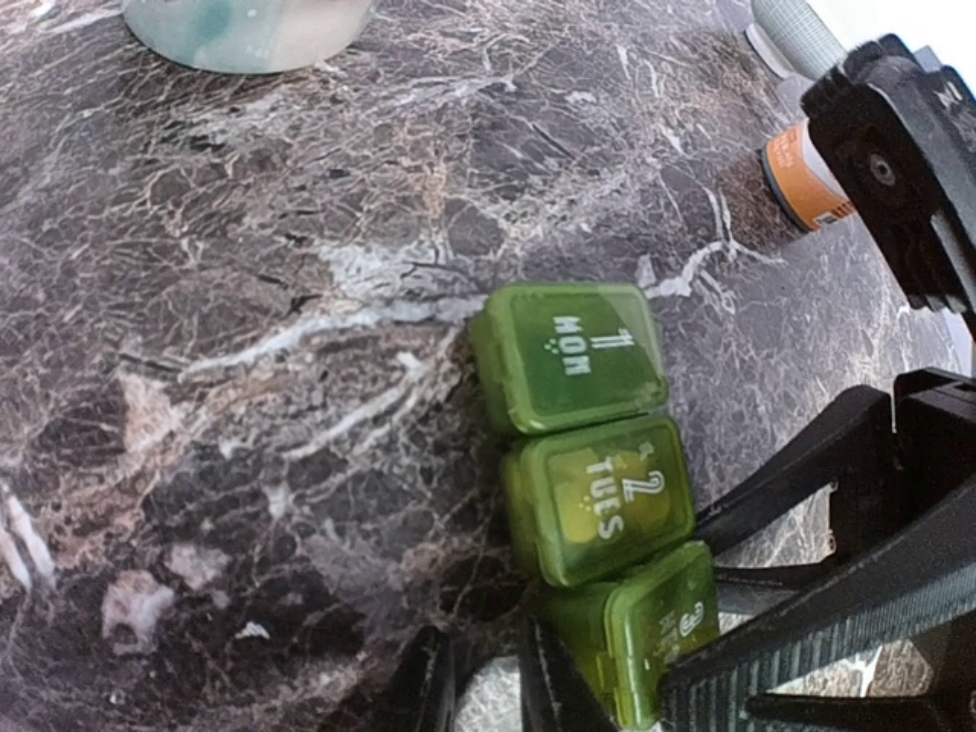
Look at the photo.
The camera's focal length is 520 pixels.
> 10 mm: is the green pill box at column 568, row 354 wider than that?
yes
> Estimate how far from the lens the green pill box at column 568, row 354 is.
Estimated at 100 mm.
